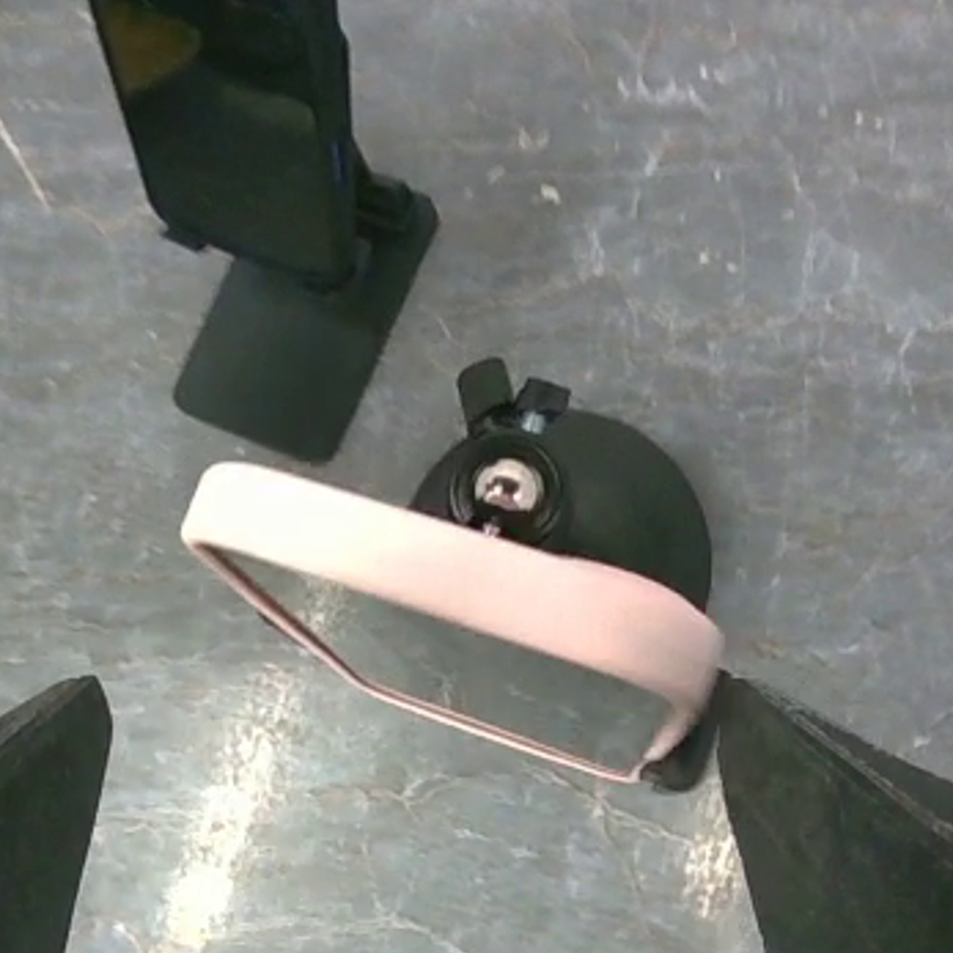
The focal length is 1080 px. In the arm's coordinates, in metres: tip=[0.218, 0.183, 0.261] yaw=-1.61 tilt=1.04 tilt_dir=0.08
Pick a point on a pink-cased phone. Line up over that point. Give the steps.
Pink-cased phone: pixel (605, 619)
Where the gripper would land: (549, 719)
Error right in the image ≈ 0.027 m
Error up in the image ≈ 0.009 m
Image right, in the arm's axes = (cos(yaw), sin(yaw)) = (cos(-1.61), sin(-1.61)) = (-0.039, -0.999)
Image up, in the arm's axes = (-sin(yaw), cos(yaw)) = (0.999, -0.039)
Move = error right × image right + error up × image up = 0.027 × (-0.039, -0.999) + 0.009 × (0.999, -0.039) = (0.008, -0.027) m
Goal = tip + move = (0.218, 0.183) + (0.008, -0.027) = (0.226, 0.156) m
Length of the move = √(0.008² + (-0.027)²) = 0.028 m
Lined up before moving (within 0.02 m)? 0.028 ≥ 0.02, so no
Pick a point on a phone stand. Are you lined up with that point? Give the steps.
Phone stand: pixel (556, 479)
Where the gripper would land: (549, 719)
Error right in the image ≈ 0.016 m
Error up in the image ≈ 0.049 m
Image right, in the arm's axes = (cos(yaw), sin(yaw)) = (cos(-1.61), sin(-1.61)) = (-0.039, -0.999)
Image up, in the arm's axes = (-sin(yaw), cos(yaw)) = (0.999, -0.039)
Move = error right × image right + error up × image up = 0.016 × (-0.039, -0.999) + 0.049 × (0.999, -0.039) = (0.048, -0.018) m
Goal = tip + move = (0.218, 0.183) + (0.048, -0.018) = (0.266, 0.165) m
Length of the move = √(0.048² + (-0.018)²) = 0.051 m
Lined up (within 0.02 m)? 0.051 ≥ 0.02, so no
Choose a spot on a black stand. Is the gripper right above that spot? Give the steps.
Black stand: pixel (281, 358)
Where the gripper would land: (549, 719)
Error right in the image ≈ -0.098 m
Error up in the image ≈ 0.138 m
Image right, in the arm's axes = (cos(yaw), sin(yaw)) = (cos(-1.61), sin(-1.61)) = (-0.039, -0.999)
Image up, in the arm's axes = (-sin(yaw), cos(yaw)) = (0.999, -0.039)
Move = error right × image right + error up × image up = -0.098 × (-0.039, -0.999) + 0.138 × (0.999, -0.039) = (0.142, 0.093) m
Goal = tip + move = (0.218, 0.183) + (0.142, 0.093) = (0.360, 0.276) m
Length of the move = √(0.142² + 0.093²) = 0.170 m
Lined up (within 0.02 m)? 0.170 ≥ 0.02, so no
